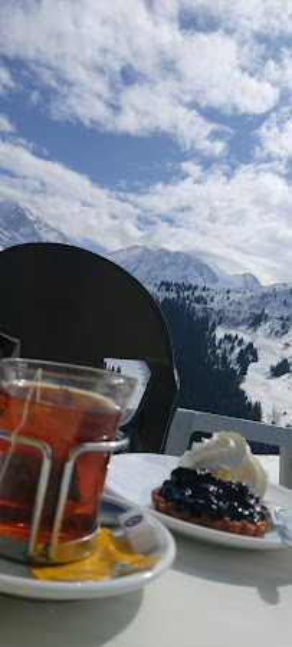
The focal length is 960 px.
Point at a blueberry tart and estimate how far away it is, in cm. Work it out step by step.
Position in the image: (210, 502)
Endpoints: (157, 488), (269, 522)
Apparent size = sqrt((269 - 157)**2 + (522 - 488)**2) = 117 px
True size ~ 8.9 cm
Depth = focal length * true size / apparent size = 960 * 8.9 / 117 = 73.0 cm
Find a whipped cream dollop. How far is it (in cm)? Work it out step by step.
Position in the image: (227, 460)
Endpoints: (192, 446), (266, 476)
Apparent size = sqrt((266 - 192)**2 + (476 - 446)**2) = 80 px
True size ~ 6.9 cm
Depth = focal length * true size / apparent size = 960 * 6.9 / 80 = 82.8 cm
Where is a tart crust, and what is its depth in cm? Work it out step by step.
Position in the image: (209, 521)
Endpoints: (153, 503), (265, 532)
Apparent size = sqrt((265 - 153)**2 + (532 - 503)**2) = 116 px
True size ~ 8.6 cm
Depth = focal length * true size / apparent size = 960 * 8.6 / 116 = 71.2 cm
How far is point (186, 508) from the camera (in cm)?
73.0
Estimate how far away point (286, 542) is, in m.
0.708
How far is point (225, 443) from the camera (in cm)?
83.0
